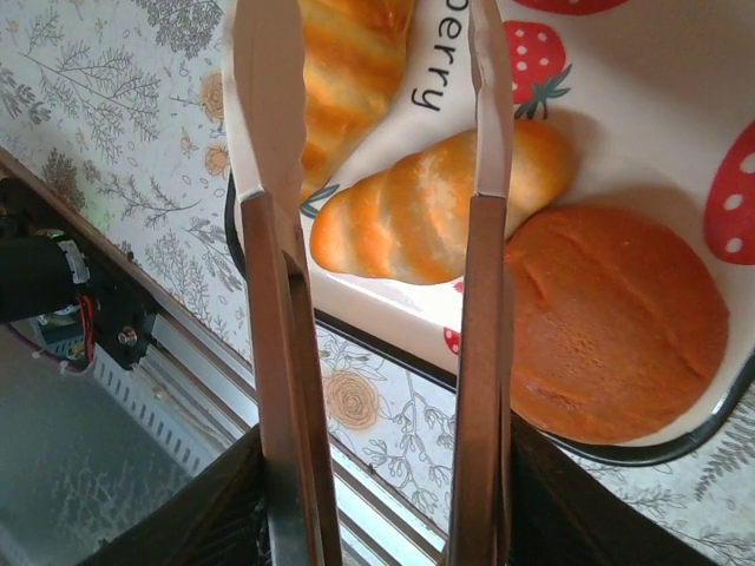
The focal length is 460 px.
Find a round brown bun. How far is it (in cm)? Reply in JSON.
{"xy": [622, 313], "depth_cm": 15.3}
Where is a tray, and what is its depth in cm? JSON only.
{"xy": [649, 87], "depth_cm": 17.7}
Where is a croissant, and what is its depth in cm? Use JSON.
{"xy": [396, 226], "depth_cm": 19.8}
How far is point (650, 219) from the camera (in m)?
0.167
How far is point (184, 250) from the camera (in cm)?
32.3
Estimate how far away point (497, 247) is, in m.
0.084
